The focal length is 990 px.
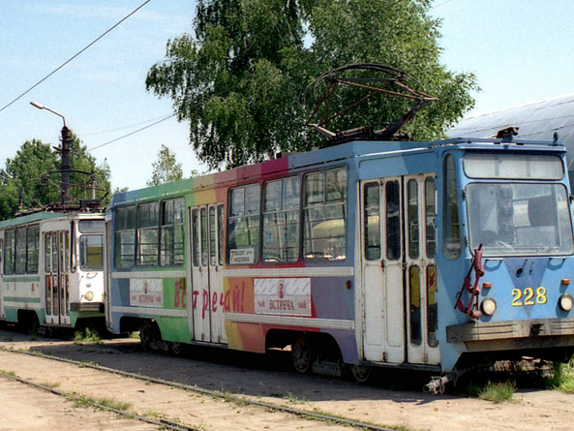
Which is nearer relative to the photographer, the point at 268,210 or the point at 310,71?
the point at 268,210

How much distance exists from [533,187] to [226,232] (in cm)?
566

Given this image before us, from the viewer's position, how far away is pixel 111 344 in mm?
22397

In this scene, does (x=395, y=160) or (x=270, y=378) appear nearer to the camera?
(x=395, y=160)

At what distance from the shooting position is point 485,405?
36.4ft

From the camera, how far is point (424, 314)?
38.9 ft

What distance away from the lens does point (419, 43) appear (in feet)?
95.0

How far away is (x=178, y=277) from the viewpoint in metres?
17.6

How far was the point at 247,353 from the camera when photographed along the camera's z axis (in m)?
18.2

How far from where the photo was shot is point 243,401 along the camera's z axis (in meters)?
12.1

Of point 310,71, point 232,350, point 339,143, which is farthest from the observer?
point 310,71

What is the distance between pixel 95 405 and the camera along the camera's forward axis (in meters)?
12.1

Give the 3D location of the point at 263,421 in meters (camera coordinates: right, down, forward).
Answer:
(-0.25, 2.20, 10.58)

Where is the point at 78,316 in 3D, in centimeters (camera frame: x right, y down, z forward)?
(-498, 241, 2372)

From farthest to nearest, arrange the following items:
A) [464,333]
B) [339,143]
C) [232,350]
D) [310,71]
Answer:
[310,71]
[232,350]
[339,143]
[464,333]

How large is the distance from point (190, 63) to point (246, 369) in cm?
1928

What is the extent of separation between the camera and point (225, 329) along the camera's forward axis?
1614cm

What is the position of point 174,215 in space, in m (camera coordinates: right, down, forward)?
(-2.00, 0.00, 17.70)

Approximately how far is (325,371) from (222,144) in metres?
19.9

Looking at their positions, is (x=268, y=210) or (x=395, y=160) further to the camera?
(x=268, y=210)

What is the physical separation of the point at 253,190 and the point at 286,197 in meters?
1.01

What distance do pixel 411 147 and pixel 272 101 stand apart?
18.8 meters

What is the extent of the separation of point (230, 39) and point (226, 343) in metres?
19.3
